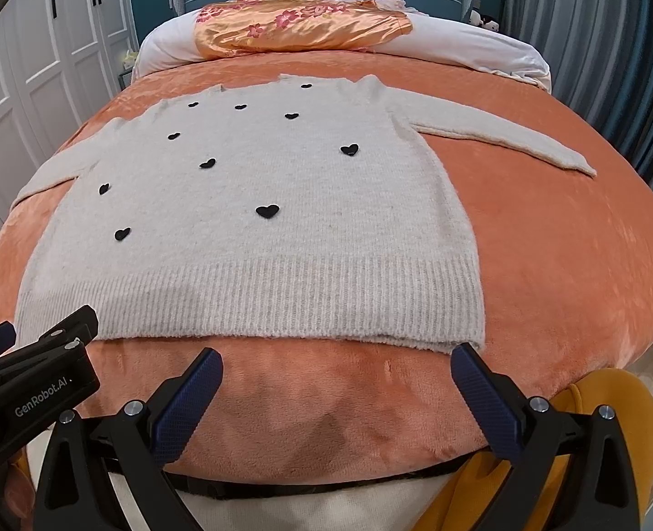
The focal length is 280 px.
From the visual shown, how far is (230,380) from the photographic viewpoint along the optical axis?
165mm

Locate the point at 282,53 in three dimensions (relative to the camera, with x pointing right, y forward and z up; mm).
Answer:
(-150, 735, 706)

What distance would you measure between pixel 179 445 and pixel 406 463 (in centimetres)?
14.5

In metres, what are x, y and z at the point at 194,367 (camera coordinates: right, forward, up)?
(-0.050, 0.093, -0.038)

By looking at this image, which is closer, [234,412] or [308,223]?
[234,412]

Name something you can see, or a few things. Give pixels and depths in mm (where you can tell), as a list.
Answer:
- cream knitted sweater (262, 242): 220 mm
- orange bed cover (562, 265): 214 mm
- blue curtain (632, 59)
- orange floral satin cloth (298, 25): 670 mm

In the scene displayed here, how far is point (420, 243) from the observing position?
21.6 centimetres

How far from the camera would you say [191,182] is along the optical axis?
276mm

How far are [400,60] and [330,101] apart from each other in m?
0.511

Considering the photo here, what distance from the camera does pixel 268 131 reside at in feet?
1.107

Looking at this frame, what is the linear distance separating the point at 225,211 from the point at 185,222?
0.132ft

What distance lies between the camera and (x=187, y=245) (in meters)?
0.220

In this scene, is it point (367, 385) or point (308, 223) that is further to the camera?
point (308, 223)

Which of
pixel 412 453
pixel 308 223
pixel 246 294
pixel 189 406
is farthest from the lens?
pixel 308 223

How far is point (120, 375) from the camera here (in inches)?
6.27

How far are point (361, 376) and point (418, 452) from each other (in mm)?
67

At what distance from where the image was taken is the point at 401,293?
189 millimetres

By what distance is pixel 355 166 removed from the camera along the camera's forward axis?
0.281 meters
